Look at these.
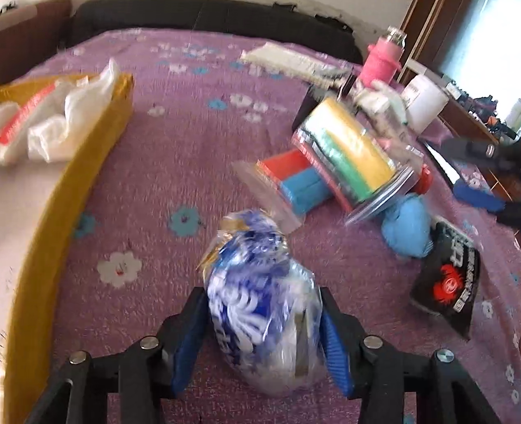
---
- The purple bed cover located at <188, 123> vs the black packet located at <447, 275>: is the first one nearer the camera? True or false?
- False
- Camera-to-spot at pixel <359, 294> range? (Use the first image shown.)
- Approx. 152mm
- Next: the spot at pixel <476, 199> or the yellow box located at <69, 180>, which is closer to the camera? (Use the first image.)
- The yellow box located at <69, 180>
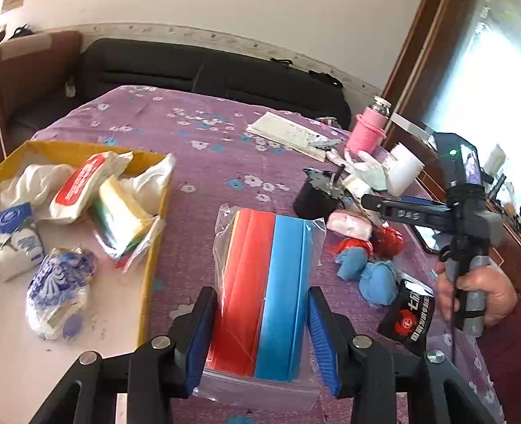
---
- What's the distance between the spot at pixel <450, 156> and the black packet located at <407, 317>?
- Approx. 167mm
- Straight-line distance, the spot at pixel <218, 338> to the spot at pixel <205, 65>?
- Approx. 1583mm
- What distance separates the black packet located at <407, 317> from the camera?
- Approx. 210mm
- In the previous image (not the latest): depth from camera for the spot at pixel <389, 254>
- Approx. 184mm
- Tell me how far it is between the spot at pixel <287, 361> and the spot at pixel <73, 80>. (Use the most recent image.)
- Approx. 1844mm
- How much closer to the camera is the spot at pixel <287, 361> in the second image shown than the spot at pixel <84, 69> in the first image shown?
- 193mm
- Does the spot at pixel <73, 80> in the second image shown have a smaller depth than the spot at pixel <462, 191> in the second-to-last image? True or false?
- False
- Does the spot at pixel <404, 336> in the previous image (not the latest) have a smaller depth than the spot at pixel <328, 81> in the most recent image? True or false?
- True
